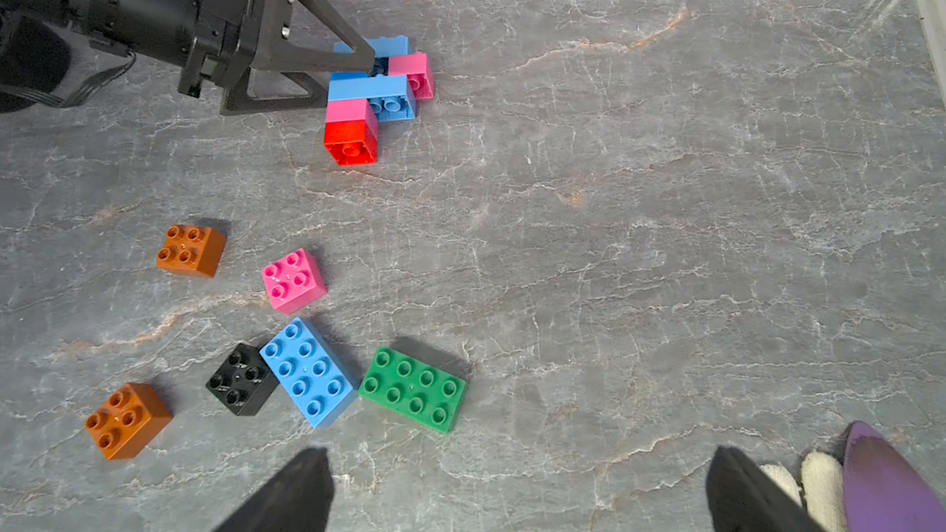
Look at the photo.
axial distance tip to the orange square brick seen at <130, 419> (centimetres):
13.5
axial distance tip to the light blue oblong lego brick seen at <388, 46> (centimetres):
34.2
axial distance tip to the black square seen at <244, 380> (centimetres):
15.3
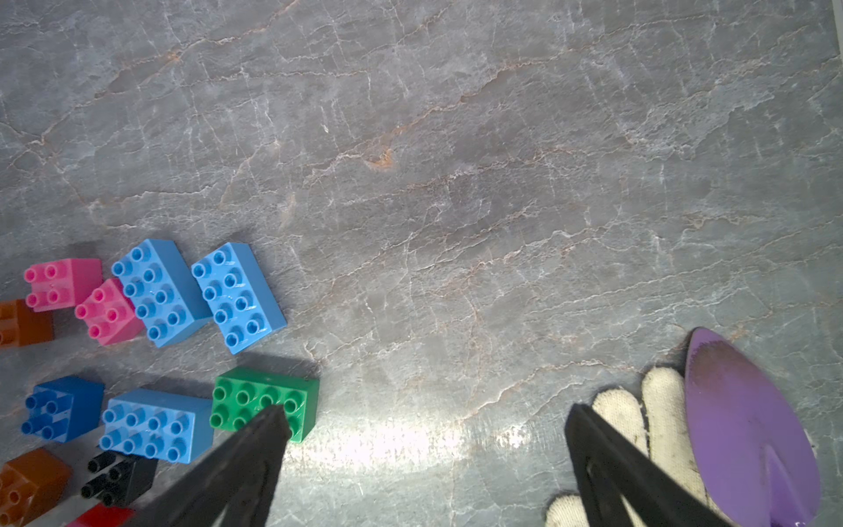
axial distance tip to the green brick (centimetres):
7.2
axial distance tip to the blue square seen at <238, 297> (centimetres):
9.7
